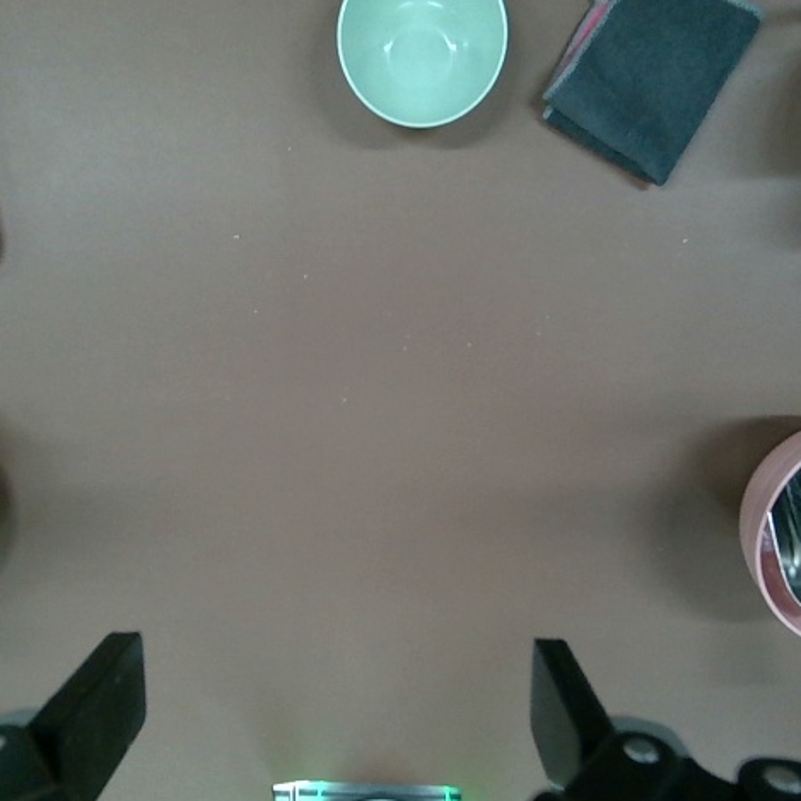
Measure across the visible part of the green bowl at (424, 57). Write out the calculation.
True size ≈ 12.0 cm
Edge pixels: (340, 64), (502, 64)
Apparent size = 502 − 340 = 162 px
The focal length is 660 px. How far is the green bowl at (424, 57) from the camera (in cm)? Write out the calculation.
Depth = focal length × true size ÷ apparent size = 660 × 12.0 ÷ 162 = 48.9 cm
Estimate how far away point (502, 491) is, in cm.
60.5
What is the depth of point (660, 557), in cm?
61.8
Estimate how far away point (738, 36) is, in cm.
50.1
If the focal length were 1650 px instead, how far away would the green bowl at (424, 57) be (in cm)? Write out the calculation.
Depth = focal length × true size ÷ apparent size = 1650 × 12.0 ÷ 162 = 122.2 cm
